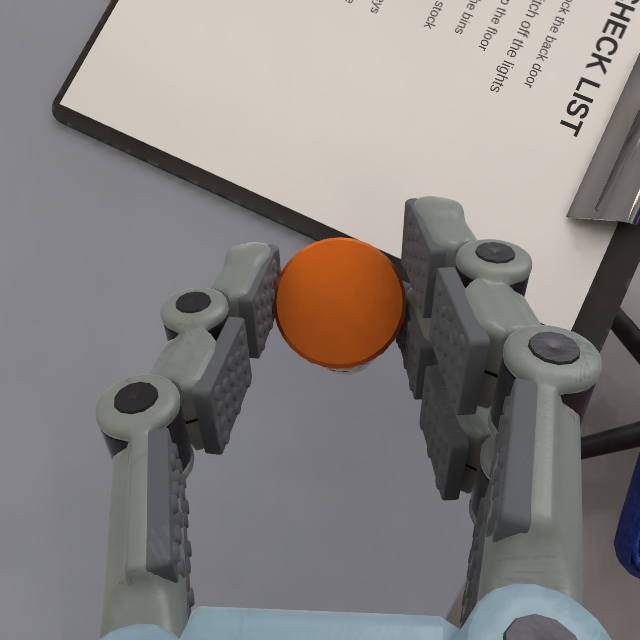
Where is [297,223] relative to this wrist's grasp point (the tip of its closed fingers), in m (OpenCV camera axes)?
(-0.017, -0.043, 0.150)

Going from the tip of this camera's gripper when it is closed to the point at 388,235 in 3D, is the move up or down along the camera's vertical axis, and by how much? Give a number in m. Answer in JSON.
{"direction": "up", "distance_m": 0.036}

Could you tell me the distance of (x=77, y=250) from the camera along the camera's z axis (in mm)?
303

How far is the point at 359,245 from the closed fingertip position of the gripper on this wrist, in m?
0.01

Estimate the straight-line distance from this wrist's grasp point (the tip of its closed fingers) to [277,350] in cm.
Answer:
14.8

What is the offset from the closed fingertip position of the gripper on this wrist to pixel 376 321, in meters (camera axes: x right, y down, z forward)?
(0.009, 0.008, -0.004)

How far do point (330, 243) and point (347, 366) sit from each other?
0.105 feet

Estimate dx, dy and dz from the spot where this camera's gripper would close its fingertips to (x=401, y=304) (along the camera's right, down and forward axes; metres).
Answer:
(0.015, 0.004, -0.004)

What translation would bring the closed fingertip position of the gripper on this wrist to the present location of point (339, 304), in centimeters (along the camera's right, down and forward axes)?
(0.0, 0.4, -0.3)

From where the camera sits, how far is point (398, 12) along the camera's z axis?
12.11 inches

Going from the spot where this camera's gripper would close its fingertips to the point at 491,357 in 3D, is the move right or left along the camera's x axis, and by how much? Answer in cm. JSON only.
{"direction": "right", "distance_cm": 2.5}

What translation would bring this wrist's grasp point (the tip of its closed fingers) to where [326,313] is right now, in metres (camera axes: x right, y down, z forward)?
(-0.003, 0.006, -0.003)

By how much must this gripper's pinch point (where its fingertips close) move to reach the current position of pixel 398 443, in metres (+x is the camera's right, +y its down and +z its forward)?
(0.034, 0.069, 0.134)

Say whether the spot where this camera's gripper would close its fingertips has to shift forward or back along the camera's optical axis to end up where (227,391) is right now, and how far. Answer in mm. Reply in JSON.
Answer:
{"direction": "back", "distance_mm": 33}

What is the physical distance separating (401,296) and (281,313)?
0.03 meters

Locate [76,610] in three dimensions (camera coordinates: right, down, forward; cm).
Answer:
(-11.9, 14.2, 27.6)

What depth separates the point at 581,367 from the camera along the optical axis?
86 mm

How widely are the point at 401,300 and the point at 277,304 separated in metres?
0.03

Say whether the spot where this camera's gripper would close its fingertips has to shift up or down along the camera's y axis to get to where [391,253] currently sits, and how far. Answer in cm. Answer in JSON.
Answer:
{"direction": "up", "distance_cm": 2.6}

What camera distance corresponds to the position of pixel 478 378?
0.322 ft
